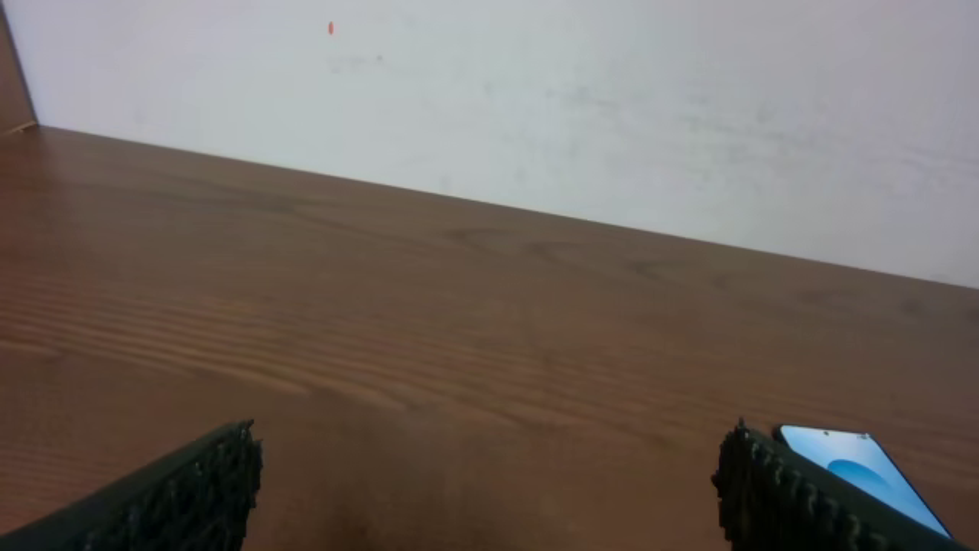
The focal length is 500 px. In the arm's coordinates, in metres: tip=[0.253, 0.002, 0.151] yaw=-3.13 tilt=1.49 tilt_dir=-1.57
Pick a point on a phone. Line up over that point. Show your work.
Phone: at (848, 453)
Going straight down, the gripper lands: below the picture
Gap right in the picture ≈ 0.277 m
Gap up in the picture ≈ 0.165 m
Picture right, in the arm's axes = (cos(yaw), sin(yaw)) = (cos(-3.13), sin(-3.13)) = (-1.000, -0.012)
Picture up, in the arm's axes = (-sin(yaw), cos(yaw)) = (0.012, -1.000)
Move = gap right * picture right + gap up * picture up = 0.277 * (-1.000, -0.012) + 0.165 * (0.012, -1.000) = (-0.275, -0.168) m
Target = tip + move = (0.253, 0.002) + (-0.275, -0.168) = (-0.022, -0.166) m
Length of the move = sqrt((-0.275)^2 + (-0.168)^2) = 0.322 m
Lined up already (within 0.02 m)? 0.322 >= 0.02, so no
